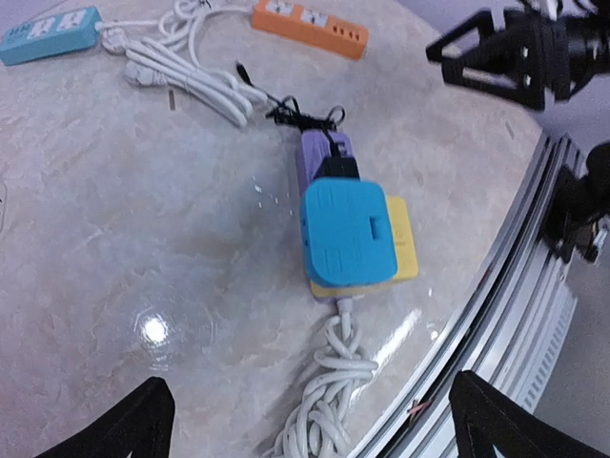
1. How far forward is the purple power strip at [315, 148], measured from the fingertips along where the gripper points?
246 millimetres
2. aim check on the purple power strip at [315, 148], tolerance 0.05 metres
Yes
